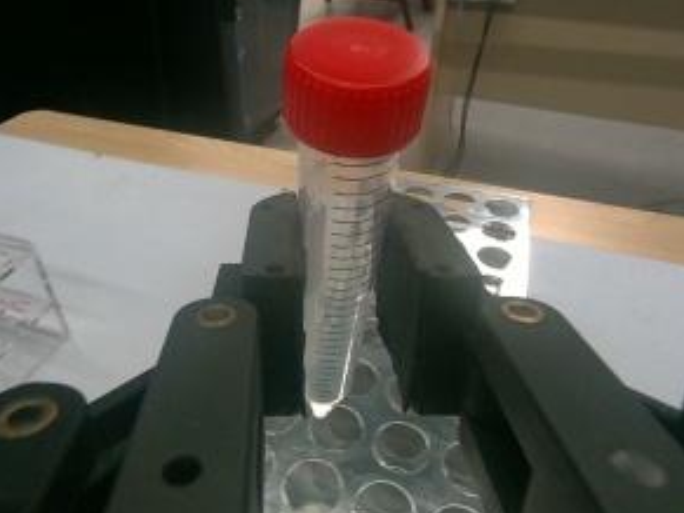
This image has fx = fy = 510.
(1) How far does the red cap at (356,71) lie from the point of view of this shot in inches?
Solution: ~2.7 inches
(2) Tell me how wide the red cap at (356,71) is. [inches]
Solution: ~0.8 inches
